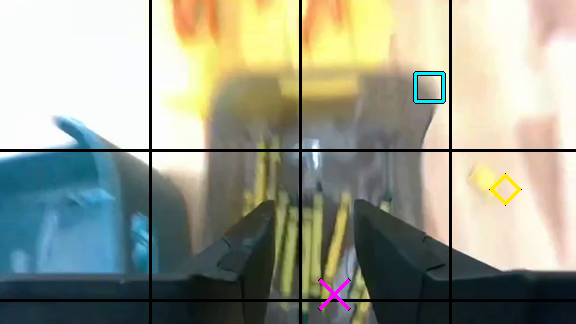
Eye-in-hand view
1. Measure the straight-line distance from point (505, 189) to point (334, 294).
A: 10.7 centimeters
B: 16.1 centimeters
B
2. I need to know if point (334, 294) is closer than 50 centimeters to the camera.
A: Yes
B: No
A
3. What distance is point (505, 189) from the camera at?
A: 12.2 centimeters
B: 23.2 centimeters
B
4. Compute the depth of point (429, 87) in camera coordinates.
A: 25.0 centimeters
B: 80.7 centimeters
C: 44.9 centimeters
A
